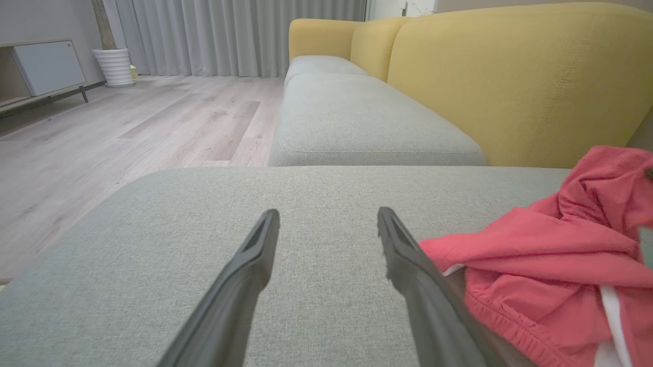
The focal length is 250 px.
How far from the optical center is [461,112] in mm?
799

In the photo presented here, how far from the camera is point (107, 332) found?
0.184 metres

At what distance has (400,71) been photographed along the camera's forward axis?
130.1cm

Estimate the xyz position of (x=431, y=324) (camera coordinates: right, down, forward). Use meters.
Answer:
(0.026, 0.032, 0.061)

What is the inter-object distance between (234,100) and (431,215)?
2377mm

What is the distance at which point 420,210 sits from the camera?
31.5cm

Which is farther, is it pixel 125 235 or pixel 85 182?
pixel 85 182

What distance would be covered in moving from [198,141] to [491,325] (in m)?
1.574

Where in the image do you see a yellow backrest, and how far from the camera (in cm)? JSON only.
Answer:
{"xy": [510, 77], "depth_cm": 61.6}

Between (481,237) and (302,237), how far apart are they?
0.563 feet

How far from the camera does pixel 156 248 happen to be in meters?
0.257

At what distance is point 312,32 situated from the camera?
245.2 cm

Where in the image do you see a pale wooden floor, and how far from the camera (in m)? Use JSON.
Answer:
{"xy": [102, 143], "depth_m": 1.366}

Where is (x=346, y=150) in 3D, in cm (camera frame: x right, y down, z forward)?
(4.7, -10.3, 58.9)

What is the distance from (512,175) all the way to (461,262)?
1.055ft

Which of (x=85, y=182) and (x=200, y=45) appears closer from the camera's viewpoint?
(x=85, y=182)

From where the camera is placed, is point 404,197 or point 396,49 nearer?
point 404,197

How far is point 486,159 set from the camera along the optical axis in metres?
0.699

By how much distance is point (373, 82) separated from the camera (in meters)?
1.207
